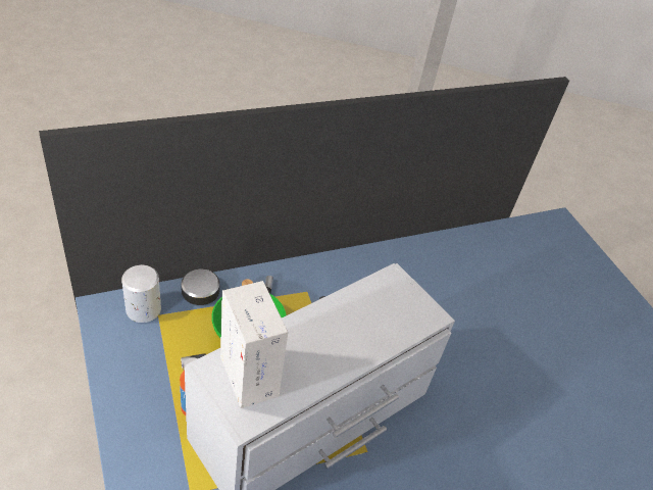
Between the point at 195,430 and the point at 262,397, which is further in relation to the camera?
the point at 195,430

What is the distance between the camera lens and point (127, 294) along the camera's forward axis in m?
1.374

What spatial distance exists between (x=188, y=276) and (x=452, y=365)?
61.8 centimetres

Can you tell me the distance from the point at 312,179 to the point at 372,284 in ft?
1.748

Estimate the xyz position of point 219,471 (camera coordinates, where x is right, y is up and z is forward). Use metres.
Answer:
(-0.183, -0.388, 1.148)

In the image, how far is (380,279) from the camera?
128.9 centimetres

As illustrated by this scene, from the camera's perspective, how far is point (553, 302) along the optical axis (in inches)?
64.30

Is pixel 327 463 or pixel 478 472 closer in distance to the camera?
pixel 327 463

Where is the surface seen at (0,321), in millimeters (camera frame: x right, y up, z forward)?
(-1055, -246, 2161)

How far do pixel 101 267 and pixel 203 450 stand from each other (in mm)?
683

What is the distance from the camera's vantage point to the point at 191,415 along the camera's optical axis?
1.172 meters

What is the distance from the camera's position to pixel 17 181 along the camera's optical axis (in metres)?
2.624

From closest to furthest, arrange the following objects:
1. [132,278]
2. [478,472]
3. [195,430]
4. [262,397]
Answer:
[262,397]
[195,430]
[478,472]
[132,278]

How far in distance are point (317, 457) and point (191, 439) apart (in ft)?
0.776

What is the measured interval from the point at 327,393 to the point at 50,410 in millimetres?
1216

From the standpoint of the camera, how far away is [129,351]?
1380 millimetres

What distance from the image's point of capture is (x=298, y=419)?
1069mm

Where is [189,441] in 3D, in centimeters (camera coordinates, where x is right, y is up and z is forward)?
(-25.8, -36.9, 125.5)

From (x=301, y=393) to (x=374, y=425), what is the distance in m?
0.237

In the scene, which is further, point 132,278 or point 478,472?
point 132,278

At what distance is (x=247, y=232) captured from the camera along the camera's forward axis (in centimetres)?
178.7

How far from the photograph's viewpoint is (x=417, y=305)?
4.115 feet

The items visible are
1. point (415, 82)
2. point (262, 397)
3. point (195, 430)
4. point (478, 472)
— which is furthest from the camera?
point (415, 82)
